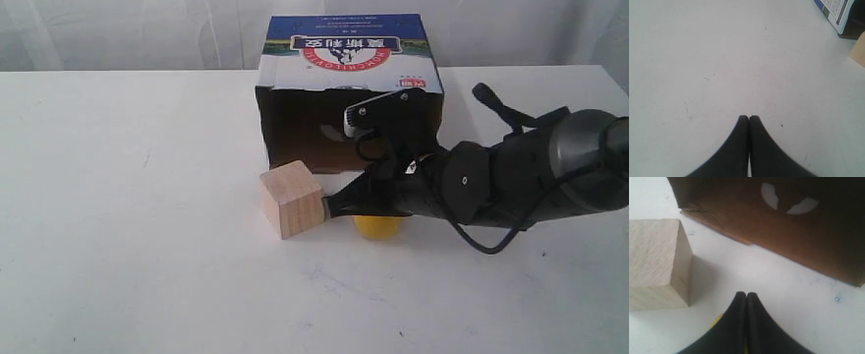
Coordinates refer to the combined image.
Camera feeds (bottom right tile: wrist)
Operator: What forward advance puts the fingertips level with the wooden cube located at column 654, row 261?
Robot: 2.6 centimeters or so.
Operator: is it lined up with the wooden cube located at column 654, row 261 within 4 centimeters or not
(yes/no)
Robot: No
